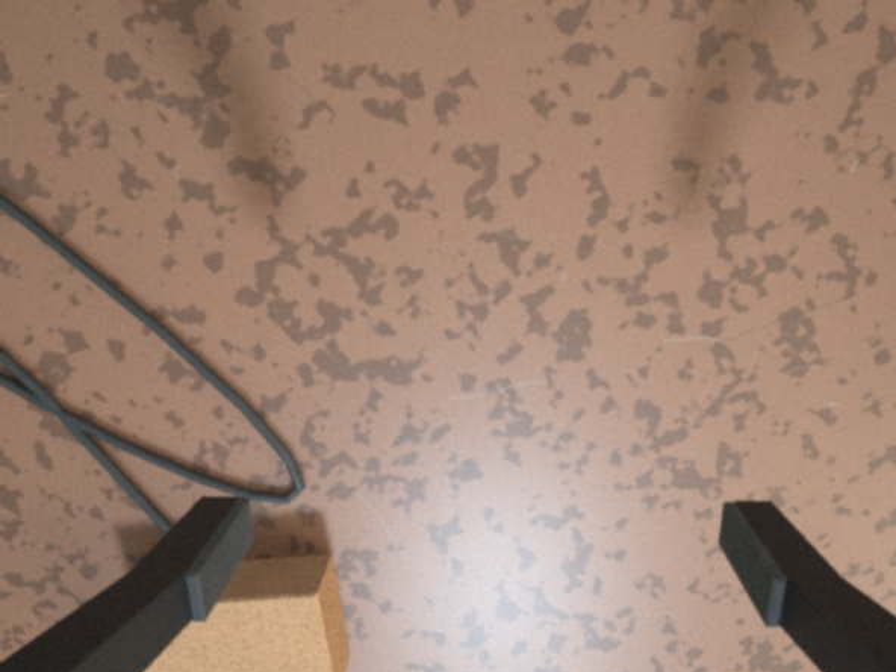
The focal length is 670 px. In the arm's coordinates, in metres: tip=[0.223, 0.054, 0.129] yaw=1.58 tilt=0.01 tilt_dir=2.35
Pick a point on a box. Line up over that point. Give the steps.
Box: pixel (256, 644)
Spot straight below the gripper: (485, 402)
Error right in the image ≈ -0.072 m
Error up in the image ≈ -0.074 m
Image right, in the arm's axes = (cos(yaw), sin(yaw)) = (cos(1.58), sin(1.58)) = (-0.009, 1.000)
Image up, in the arm's axes = (-sin(yaw), cos(yaw)) = (-1.000, -0.009)
Move = error right × image right + error up × image up = -0.072 × (-0.009, 1.000) + (-0.074) × (-1.000, -0.009) = (0.075, -0.071) m
New position = tip + move = (0.223, 0.054) + (0.075, -0.071) = (0.298, -0.017) m
Length of the move = √(0.075² + (-0.071)²) = 0.103 m
Lined up before moving (within 0.02 m)? 0.103 ≥ 0.02, so no
